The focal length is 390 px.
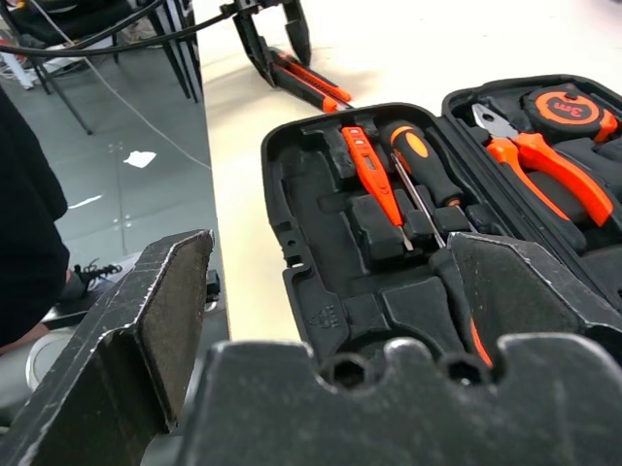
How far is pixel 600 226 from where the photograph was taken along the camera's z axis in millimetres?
238

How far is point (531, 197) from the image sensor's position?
0.796ft

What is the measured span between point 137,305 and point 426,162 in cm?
24.7

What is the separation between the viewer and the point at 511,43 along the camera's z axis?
1.384 ft

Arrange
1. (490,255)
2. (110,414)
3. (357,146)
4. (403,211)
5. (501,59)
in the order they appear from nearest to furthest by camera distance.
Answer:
(110,414), (490,255), (403,211), (357,146), (501,59)

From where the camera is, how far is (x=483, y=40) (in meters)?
0.43

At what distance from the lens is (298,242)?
0.23 meters

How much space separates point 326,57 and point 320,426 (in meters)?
0.45

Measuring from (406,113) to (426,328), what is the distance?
18.9 cm

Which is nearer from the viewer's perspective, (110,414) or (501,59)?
(110,414)

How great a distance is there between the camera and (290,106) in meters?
0.37

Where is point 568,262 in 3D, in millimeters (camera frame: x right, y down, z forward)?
(142, 17, 210)

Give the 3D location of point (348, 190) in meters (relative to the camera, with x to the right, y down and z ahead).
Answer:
(0.030, -0.030, 0.285)

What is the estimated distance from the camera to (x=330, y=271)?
9.49 inches

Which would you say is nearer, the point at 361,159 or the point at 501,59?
the point at 361,159

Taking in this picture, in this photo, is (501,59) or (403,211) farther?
(501,59)

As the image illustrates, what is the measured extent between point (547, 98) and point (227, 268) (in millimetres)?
282

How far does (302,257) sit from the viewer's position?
0.727 ft

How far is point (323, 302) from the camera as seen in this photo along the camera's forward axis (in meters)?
0.21

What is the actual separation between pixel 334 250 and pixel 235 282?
0.07 metres

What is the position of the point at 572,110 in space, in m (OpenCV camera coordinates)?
(0.204, -0.094, 0.296)

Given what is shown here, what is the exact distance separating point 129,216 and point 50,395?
1.38 m

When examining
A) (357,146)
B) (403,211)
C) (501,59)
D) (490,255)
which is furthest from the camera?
(501,59)
